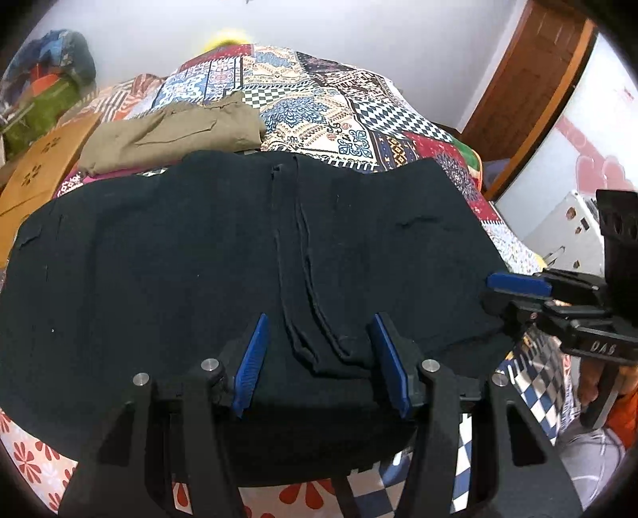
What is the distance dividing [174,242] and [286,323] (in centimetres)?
8.8

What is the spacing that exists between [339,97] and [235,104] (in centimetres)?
17.9

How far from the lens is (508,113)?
1311 millimetres

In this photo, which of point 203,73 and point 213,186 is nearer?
point 213,186

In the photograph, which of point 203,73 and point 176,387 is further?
point 203,73

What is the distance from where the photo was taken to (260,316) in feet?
0.361

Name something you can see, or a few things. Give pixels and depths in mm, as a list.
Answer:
- folded khaki garment (172, 136): 253 mm
- patchwork bedspread (359, 120): 351 mm
- black pants (247, 255): 143 mm

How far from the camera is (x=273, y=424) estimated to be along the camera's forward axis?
0.308ft

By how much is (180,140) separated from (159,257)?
202mm

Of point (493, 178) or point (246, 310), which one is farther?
point (493, 178)

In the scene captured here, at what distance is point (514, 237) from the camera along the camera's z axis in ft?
1.051

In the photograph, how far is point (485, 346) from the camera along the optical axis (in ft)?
0.438

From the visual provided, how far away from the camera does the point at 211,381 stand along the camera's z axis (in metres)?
0.066

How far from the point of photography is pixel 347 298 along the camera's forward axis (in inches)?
5.39

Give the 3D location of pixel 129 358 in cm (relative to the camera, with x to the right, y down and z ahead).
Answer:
(-10.2, 5.4, 9.3)

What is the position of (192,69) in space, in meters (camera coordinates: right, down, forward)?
(-0.341, -0.504, 0.438)

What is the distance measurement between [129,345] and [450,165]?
0.508 metres

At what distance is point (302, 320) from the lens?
0.125 meters
